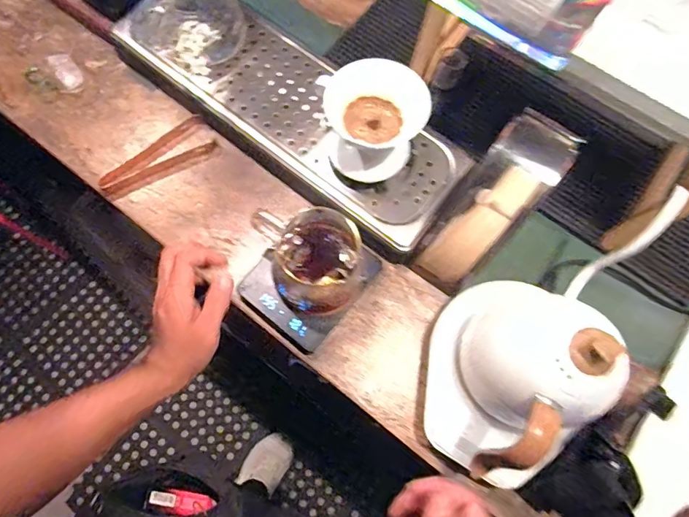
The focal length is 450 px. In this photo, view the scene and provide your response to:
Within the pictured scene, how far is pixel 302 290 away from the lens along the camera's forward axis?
536mm

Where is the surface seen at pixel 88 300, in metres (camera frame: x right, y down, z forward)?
(-0.780, 0.128, 1.318)

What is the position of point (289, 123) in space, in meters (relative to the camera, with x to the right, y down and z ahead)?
(-0.074, -0.180, 0.599)

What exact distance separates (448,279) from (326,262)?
0.15 meters

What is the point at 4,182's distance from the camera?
4.337 ft

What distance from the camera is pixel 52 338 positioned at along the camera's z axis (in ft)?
4.22

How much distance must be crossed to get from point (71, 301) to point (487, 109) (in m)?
1.29

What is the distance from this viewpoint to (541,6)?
0.40m

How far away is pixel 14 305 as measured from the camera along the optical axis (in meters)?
1.31

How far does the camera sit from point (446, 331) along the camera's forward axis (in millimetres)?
535

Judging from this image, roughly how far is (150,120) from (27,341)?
3.353 ft

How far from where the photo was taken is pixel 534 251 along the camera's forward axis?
2.071ft

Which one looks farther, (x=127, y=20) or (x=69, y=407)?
(x=127, y=20)

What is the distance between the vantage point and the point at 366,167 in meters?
0.58

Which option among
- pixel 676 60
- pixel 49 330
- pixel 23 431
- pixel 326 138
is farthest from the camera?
pixel 49 330

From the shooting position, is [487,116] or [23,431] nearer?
[23,431]

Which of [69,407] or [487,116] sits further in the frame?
[487,116]

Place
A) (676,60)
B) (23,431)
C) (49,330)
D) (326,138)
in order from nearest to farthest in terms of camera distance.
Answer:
(23,431)
(676,60)
(326,138)
(49,330)

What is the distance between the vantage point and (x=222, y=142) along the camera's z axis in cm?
61.8

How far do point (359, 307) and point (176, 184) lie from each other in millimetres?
303

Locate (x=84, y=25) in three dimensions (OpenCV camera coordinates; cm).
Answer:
(-40.4, -36.2, 67.1)

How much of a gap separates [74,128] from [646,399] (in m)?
0.79

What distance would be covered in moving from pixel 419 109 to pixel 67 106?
502 mm
